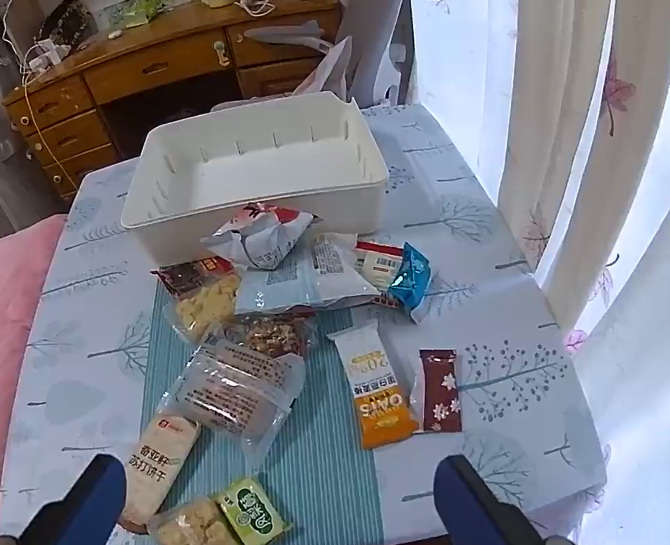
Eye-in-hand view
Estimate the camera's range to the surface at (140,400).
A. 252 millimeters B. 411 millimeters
B
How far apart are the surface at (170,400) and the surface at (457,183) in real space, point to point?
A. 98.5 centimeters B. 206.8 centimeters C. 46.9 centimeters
C
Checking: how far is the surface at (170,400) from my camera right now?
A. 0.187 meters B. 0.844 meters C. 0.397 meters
C
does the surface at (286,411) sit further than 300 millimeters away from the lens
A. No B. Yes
B
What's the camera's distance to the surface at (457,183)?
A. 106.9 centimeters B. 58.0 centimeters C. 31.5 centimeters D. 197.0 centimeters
B
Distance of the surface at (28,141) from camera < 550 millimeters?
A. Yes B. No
B
